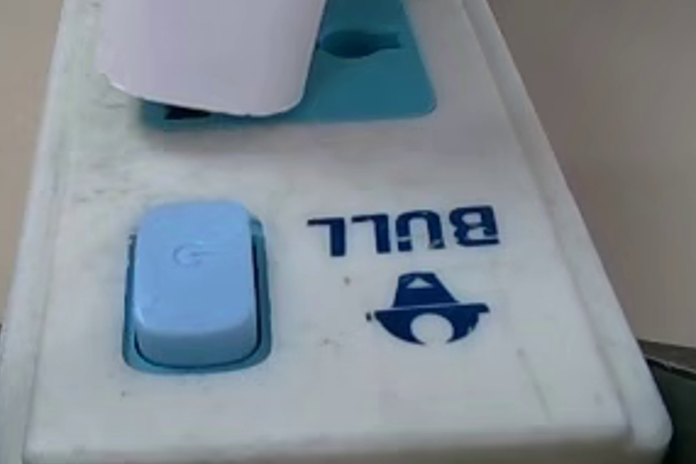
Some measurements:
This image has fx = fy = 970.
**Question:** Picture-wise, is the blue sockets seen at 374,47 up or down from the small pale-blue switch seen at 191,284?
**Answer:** up

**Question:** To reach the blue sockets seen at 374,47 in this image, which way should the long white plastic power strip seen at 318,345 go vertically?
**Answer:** up

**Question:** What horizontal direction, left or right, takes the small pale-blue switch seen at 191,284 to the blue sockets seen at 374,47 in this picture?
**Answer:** right

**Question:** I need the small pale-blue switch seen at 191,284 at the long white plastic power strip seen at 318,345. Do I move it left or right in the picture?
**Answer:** right

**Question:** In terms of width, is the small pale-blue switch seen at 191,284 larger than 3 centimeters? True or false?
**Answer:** false

